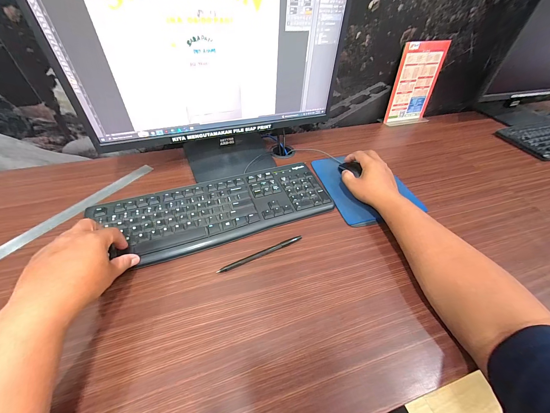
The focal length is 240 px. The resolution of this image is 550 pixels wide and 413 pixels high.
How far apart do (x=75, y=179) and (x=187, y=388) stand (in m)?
0.526

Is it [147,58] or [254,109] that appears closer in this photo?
[147,58]

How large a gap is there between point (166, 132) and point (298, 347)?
1.444ft

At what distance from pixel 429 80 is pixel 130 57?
30.80 inches

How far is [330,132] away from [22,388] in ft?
2.480

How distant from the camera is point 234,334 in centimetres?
30.7

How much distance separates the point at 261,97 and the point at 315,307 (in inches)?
16.19

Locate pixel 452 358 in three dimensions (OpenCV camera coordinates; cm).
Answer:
(22.3, 19.1, 29.6)

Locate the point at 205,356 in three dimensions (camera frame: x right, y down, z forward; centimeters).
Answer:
(-8.5, 18.3, 28.9)

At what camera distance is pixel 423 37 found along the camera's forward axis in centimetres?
62.6

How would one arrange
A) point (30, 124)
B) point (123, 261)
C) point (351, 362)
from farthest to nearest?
1. point (30, 124)
2. point (123, 261)
3. point (351, 362)

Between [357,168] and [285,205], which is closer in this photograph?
[285,205]

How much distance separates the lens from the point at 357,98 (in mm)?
696

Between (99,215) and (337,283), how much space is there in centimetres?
41.9

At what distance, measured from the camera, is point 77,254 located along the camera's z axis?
0.871 feet

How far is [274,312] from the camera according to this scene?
0.327m

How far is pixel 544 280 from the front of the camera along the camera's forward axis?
37.6 centimetres

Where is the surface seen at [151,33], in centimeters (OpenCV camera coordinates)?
(-19.0, -26.5, 36.2)

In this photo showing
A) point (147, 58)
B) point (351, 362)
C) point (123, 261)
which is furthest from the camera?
point (147, 58)

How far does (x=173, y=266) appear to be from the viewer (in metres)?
0.369

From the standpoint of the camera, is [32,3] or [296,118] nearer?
[32,3]

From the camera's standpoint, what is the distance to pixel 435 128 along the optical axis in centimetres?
73.7

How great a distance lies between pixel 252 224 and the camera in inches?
16.51
